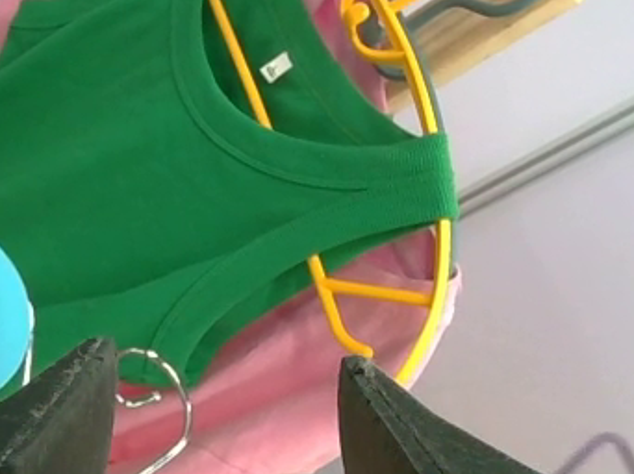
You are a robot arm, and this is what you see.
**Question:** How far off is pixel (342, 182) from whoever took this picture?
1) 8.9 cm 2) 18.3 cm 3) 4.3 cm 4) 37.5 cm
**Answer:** 4

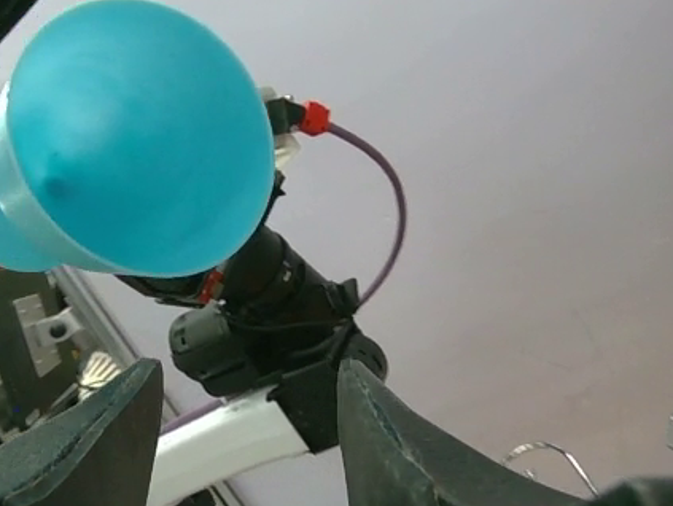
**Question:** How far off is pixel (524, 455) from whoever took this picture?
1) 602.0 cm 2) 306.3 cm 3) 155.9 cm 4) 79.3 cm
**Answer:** 4

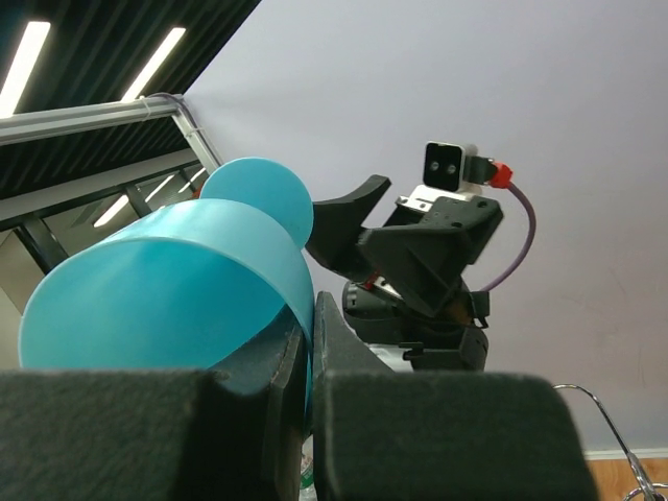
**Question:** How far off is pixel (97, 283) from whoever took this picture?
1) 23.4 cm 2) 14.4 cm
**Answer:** 2

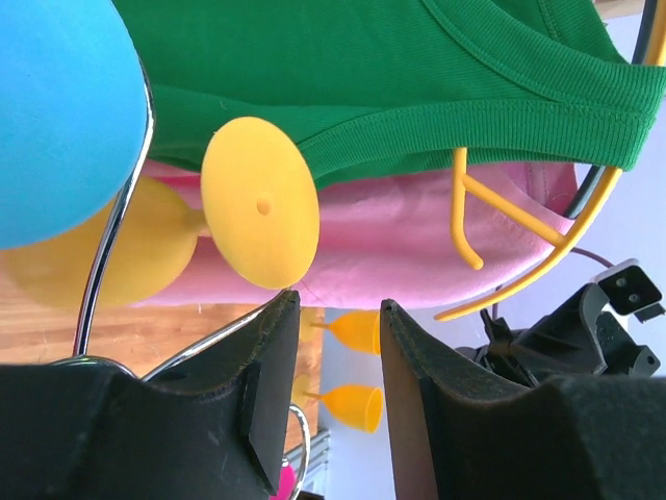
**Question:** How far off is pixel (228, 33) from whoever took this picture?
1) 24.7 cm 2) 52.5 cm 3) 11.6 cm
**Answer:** 1

